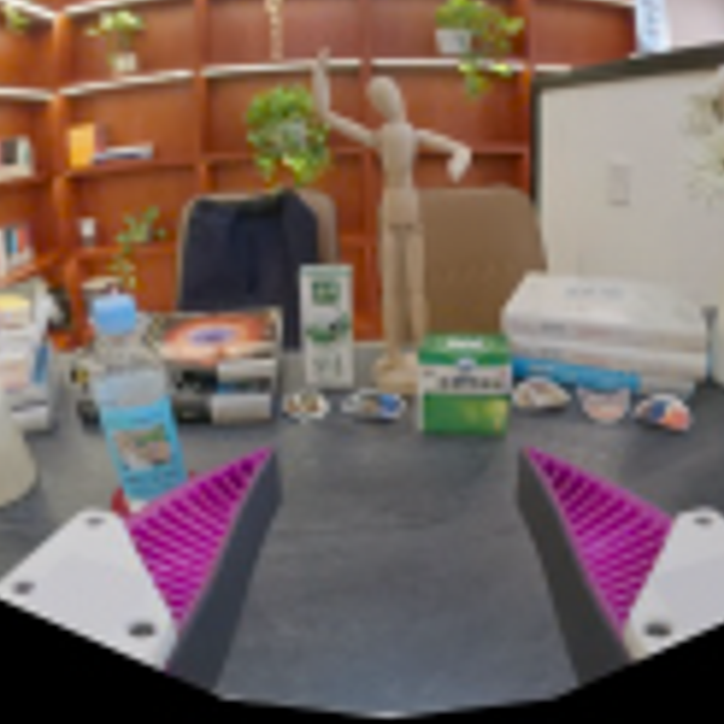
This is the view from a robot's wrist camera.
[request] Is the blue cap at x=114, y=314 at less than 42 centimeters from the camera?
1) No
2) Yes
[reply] 2)
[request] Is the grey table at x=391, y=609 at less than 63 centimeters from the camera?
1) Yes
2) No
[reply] 1)
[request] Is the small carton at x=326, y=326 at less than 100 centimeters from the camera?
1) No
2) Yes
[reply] 2)
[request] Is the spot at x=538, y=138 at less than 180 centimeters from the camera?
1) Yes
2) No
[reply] 1)
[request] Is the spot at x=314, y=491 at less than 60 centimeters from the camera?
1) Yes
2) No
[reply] 1)
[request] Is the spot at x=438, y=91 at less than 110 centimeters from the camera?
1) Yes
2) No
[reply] 2)
